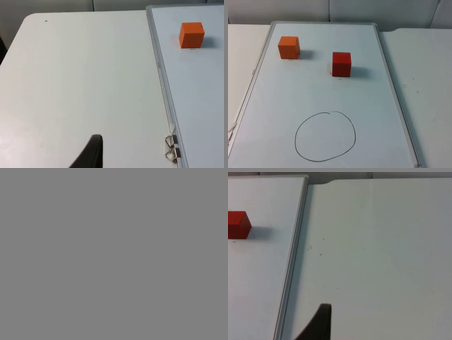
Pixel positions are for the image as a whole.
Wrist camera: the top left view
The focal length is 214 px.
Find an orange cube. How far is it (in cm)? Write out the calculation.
Pixel: (191, 35)
Opposite edges: (192, 22), (192, 48)
Size in pixels = 48 - 22 = 26 px
True size ≈ 6.7 cm
Distance from the camera = focal length * true size / size in pixels = 214 * 6.7 / 26 = 55.1 cm
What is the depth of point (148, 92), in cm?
50.3
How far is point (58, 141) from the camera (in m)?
0.429
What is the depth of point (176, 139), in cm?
41.7
